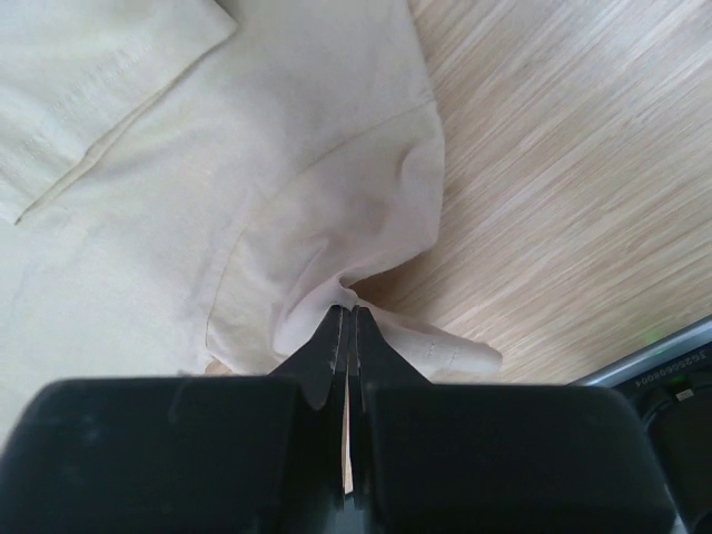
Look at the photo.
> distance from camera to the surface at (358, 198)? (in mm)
206 millimeters, roughly.
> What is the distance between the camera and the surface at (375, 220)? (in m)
The depth is 0.210 meters.
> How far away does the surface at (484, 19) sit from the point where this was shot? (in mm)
Close to 160 millimeters.
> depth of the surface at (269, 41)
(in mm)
Approximately 178 millimeters.
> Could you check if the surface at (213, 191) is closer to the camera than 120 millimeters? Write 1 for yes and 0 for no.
0
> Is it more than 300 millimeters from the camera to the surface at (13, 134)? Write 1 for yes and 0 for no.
0
